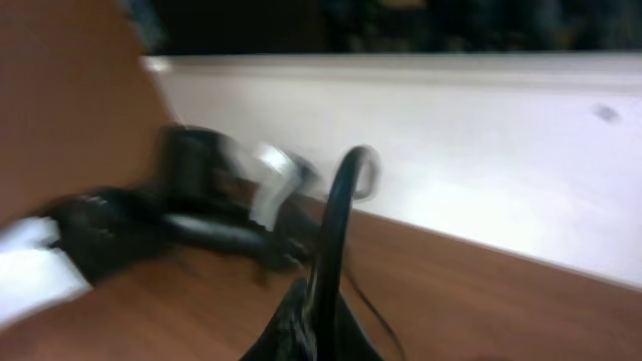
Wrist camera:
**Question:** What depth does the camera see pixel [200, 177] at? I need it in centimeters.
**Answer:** I'd estimate 31.1 centimeters.

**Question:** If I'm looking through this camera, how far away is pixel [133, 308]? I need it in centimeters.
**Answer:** About 76.7 centimeters.

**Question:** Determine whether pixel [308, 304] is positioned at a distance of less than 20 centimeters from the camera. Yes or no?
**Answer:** Yes

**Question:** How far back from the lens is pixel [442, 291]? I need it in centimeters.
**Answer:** The depth is 64.7 centimeters.

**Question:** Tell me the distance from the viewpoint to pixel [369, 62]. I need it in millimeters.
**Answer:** That's 597 millimeters.

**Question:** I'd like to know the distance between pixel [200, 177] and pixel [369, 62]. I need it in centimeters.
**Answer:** Straight line: 41.3 centimeters.

